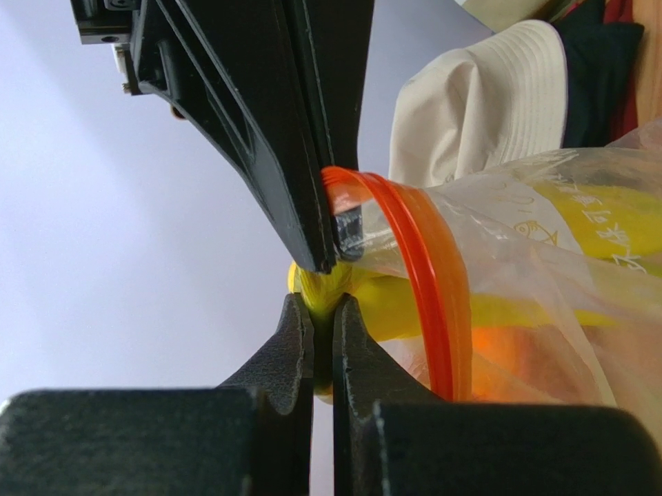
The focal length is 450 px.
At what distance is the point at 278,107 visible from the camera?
0.327ft

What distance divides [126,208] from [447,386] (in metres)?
0.569

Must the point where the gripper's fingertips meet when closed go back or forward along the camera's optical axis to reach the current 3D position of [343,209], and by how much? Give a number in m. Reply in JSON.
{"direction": "back", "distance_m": 0.040}

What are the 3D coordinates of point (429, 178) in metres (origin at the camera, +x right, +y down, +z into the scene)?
(0.110, -0.077, 0.499)

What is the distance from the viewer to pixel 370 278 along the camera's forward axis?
0.135 meters

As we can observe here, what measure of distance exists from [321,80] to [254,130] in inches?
0.76

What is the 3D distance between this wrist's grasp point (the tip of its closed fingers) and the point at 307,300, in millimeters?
23

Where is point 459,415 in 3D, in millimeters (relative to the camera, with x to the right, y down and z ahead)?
(9, 12, 33)

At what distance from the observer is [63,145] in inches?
22.98

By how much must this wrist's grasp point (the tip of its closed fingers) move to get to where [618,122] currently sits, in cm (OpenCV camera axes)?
(23.3, -12.1, 21.1)

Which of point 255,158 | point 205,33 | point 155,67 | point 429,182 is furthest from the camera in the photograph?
point 429,182

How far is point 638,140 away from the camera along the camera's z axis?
12.99 inches

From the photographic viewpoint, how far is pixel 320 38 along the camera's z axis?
102mm

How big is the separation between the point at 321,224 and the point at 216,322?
1.682 feet

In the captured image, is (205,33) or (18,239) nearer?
(205,33)

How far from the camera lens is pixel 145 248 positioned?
58.4 cm

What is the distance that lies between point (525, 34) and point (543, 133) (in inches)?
5.17

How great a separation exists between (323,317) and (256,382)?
0.046 metres

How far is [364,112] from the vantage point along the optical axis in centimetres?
65.6

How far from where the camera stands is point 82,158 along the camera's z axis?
0.585 metres

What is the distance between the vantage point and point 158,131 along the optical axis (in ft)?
1.967

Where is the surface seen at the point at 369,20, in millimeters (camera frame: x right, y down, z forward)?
(9, -55, 108)

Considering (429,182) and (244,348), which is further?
(244,348)

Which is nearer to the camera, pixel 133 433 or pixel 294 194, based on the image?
pixel 133 433

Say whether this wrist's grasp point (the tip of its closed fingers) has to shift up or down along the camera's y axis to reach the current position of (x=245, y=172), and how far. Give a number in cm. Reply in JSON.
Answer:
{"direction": "up", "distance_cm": 4.2}

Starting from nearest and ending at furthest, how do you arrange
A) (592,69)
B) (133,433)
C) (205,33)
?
(133,433), (205,33), (592,69)

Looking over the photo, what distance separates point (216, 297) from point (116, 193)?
0.624 ft
